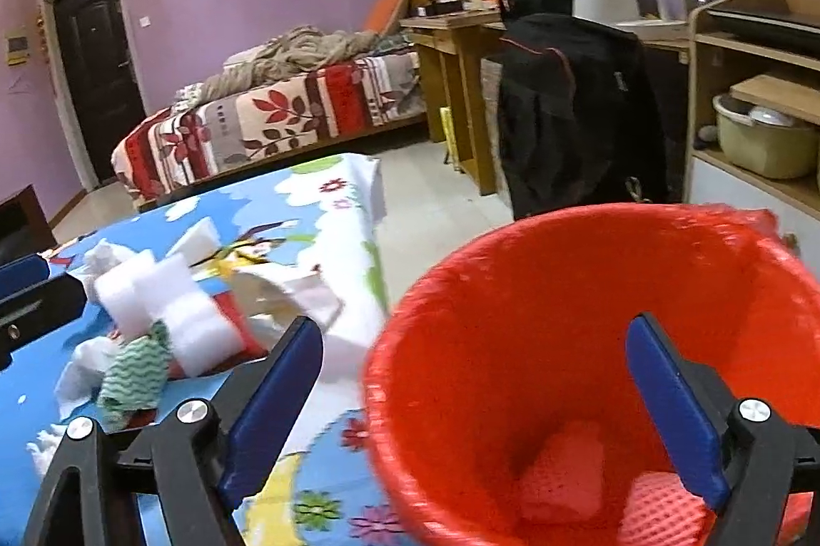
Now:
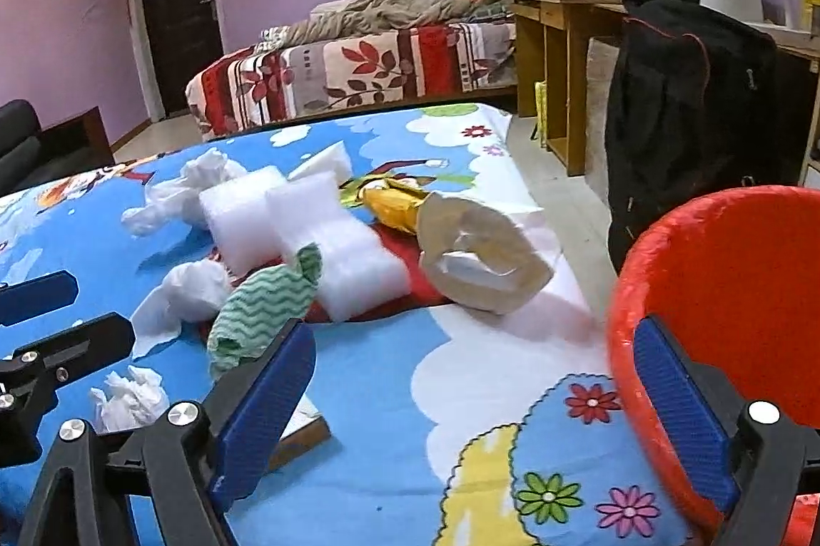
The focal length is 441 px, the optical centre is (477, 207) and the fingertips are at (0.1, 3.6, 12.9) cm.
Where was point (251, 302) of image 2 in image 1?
[124, 368]
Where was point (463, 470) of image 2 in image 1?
[266, 487]
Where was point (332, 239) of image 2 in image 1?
[182, 311]
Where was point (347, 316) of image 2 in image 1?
[199, 372]
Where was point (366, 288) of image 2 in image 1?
[207, 349]
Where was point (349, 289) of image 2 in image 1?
[195, 350]
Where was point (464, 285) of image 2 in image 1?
[275, 340]
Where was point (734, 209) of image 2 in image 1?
[526, 239]
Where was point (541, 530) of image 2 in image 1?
[309, 535]
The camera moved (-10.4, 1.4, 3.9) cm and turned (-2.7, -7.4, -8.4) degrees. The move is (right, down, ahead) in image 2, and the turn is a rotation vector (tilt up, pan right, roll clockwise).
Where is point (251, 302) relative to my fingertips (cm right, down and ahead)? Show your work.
In image 1: (124, 368)
Lens distortion: too large to triangulate
Depth ≈ 21.0 cm
Right of the camera ≈ -12.1 cm
Down from the camera ≈ 5.1 cm
From the fingertips = (right, down, depth) − fingertips = (-12.1, 5.1, 21.0) − (0.1, 3.6, 12.9) = (-12.2, 1.5, 8.1) cm
If I closed now, would that point be between the fingertips? no
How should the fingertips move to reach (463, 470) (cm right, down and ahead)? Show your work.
In image 1: (266, 487)
Lens distortion: too large to triangulate
Depth ≈ 16.0 cm
Right of the camera ≈ -0.6 cm
Down from the camera ≈ 10.9 cm
From the fingertips = (right, down, depth) − fingertips = (-0.6, 10.9, 16.0) − (0.1, 3.6, 12.9) = (-0.7, 7.3, 3.1) cm
If I closed now, would that point be between the fingertips? no
